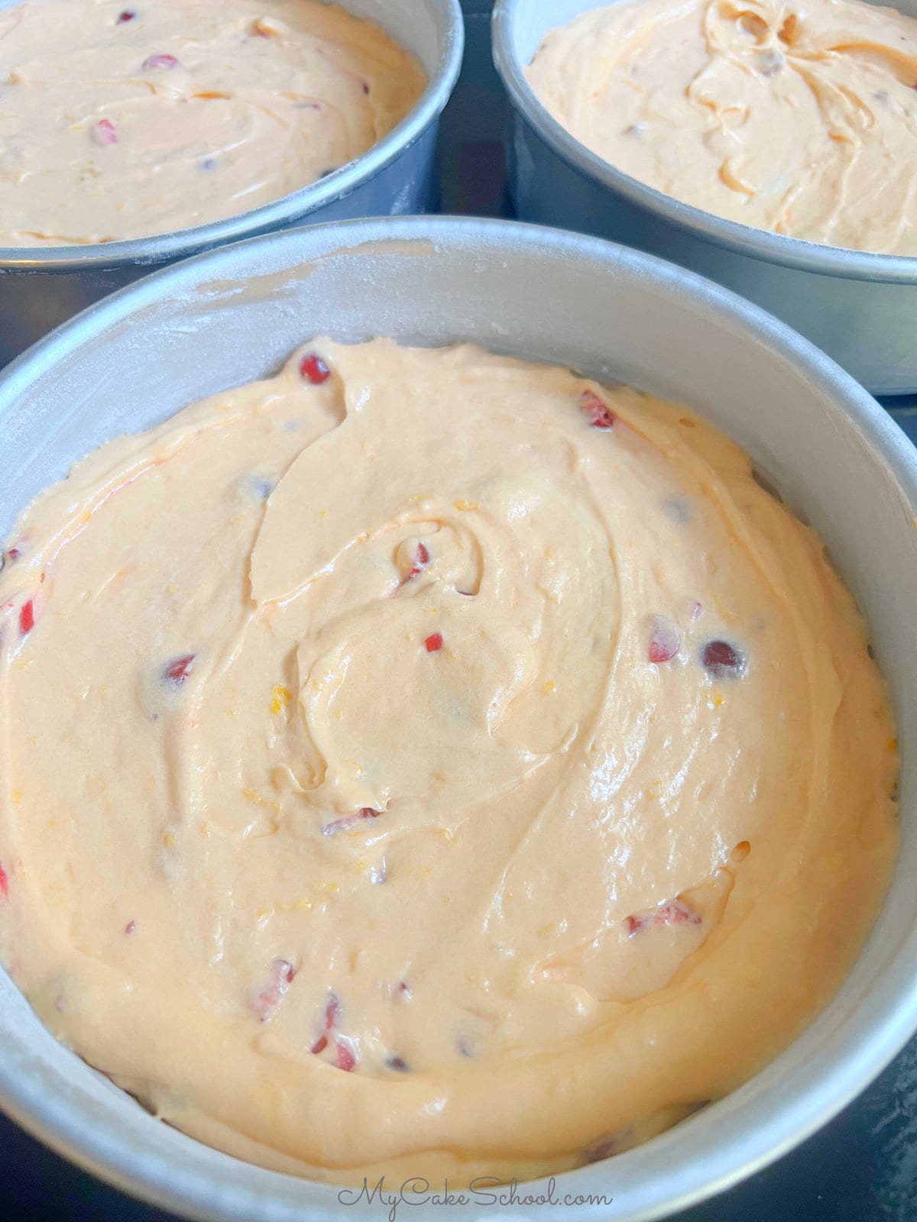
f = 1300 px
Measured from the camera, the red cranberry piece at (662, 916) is 11 inches away.
